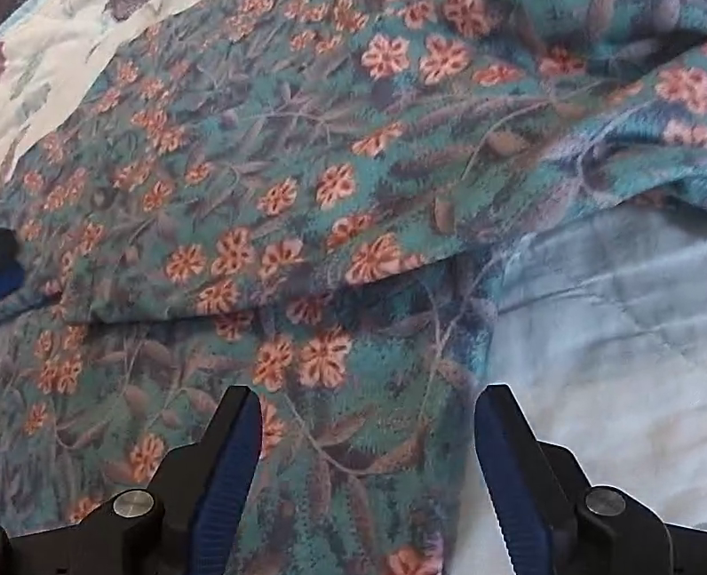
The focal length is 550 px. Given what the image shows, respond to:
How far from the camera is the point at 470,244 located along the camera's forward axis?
15.0 cm

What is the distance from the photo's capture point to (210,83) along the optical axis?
0.304 m

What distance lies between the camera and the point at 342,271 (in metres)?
0.172

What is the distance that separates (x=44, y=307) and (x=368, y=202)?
7.99 inches

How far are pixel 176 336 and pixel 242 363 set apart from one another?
0.039 meters

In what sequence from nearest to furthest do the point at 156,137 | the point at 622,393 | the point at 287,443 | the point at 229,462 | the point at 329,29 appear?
the point at 229,462
the point at 622,393
the point at 287,443
the point at 329,29
the point at 156,137

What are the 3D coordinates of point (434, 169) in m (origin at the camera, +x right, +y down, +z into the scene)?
(0.026, -0.038, 0.172)

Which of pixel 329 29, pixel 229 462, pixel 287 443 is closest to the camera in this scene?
pixel 229 462

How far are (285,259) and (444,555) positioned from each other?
0.362 ft

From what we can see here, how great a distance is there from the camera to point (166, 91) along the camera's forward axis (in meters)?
0.333

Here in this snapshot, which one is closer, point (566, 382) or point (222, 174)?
point (566, 382)

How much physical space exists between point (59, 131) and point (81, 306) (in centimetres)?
25.3

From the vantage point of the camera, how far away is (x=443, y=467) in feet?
0.430

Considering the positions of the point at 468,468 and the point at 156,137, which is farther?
the point at 156,137

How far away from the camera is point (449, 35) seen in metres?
0.206

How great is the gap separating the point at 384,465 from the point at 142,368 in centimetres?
11.2

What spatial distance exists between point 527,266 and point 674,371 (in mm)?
53

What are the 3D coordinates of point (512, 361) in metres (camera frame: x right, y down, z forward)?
(0.042, 0.020, 0.143)

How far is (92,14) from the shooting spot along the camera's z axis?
751 millimetres

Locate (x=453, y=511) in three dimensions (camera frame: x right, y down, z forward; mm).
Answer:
(24, 56, 128)

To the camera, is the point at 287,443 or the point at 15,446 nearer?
the point at 287,443

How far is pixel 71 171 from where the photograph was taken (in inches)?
13.87

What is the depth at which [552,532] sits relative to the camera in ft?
0.232
